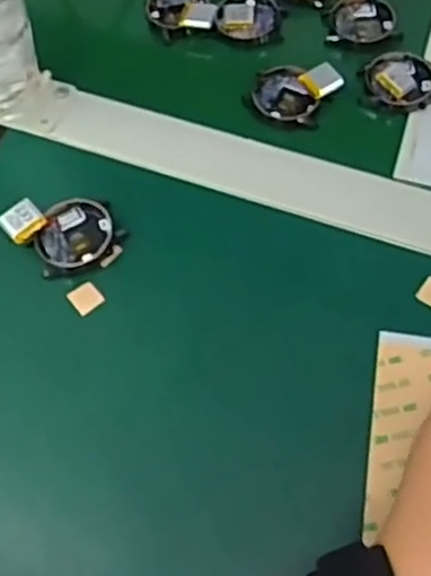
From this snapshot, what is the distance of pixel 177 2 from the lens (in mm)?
538

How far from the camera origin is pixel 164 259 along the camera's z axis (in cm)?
50.6

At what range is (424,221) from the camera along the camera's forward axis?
442 mm

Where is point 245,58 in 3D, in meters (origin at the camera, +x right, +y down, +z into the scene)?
(0.021, -0.159, 0.527)

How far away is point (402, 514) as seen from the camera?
310mm

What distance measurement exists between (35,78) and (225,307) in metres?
0.190

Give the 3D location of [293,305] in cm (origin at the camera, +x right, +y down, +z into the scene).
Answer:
(4.8, 1.0, 47.8)

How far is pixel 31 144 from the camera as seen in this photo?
49.7 cm

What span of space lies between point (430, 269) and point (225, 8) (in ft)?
0.789

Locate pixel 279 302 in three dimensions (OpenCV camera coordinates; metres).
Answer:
(0.040, 0.008, 0.482)

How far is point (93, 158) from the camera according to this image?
50.0cm

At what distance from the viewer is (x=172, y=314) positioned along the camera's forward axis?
507mm

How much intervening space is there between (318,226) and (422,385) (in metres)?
0.113

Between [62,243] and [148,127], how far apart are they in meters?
0.101

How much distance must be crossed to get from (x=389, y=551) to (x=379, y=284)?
17.3cm

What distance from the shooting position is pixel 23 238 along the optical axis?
1.460 ft

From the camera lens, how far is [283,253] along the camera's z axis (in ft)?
1.564

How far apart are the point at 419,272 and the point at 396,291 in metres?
0.017
